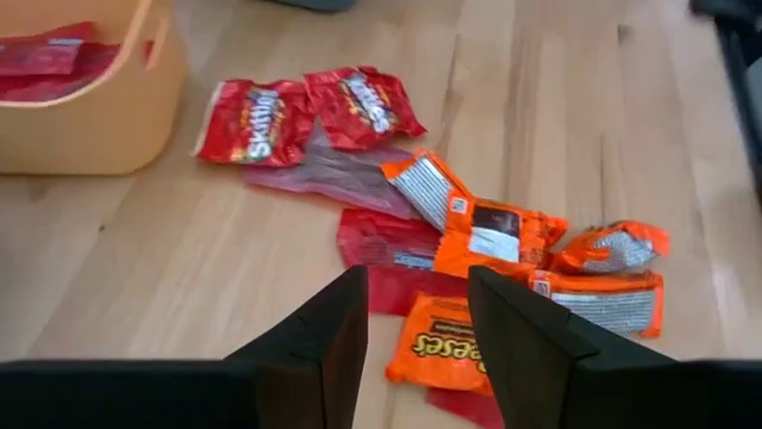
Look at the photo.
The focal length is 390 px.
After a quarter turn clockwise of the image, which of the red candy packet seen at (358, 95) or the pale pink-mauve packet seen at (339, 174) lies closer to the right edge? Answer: the red candy packet
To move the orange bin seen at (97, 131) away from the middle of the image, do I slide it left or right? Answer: left
